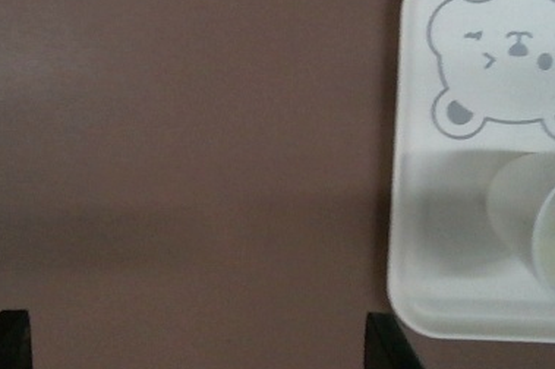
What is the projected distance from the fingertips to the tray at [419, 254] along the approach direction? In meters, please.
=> About 0.17 m
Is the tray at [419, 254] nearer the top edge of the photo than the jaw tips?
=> Yes
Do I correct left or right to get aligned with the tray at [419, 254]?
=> Right
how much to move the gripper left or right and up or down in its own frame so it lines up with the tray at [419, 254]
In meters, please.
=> Right: 0.12 m and down: 0.03 m
